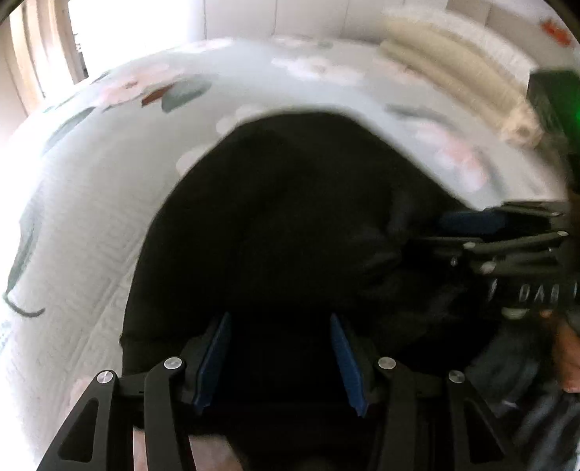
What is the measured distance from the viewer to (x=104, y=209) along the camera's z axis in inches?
6.52

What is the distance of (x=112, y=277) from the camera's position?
137 mm

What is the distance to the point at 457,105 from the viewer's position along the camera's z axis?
0.477m

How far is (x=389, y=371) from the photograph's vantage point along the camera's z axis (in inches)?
2.75

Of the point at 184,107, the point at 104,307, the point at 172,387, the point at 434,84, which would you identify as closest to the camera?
the point at 172,387

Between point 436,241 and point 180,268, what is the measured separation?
0.535ft

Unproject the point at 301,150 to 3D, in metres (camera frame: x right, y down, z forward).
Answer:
(0.009, -0.068, 0.185)

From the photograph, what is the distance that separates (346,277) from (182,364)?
4.07 inches

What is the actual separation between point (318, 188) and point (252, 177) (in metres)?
0.048

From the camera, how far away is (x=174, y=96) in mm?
275

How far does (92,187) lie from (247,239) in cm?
18.0

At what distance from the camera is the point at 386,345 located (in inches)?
4.82

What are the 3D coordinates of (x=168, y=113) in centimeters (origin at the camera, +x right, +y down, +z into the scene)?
(-15.1, -15.7, 24.8)

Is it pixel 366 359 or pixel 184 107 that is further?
pixel 184 107

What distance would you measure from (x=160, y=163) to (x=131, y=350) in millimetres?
169

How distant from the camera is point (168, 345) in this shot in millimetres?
106

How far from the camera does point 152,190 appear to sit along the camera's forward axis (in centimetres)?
18.0

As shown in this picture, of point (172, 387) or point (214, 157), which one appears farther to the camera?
point (214, 157)

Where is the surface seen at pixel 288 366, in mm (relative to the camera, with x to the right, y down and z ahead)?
(-1, 68, 112)

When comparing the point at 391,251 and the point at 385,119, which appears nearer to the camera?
the point at 391,251

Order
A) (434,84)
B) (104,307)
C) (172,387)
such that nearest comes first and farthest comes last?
1. (172,387)
2. (104,307)
3. (434,84)

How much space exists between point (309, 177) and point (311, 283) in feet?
0.260

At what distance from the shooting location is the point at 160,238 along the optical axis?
13.3cm
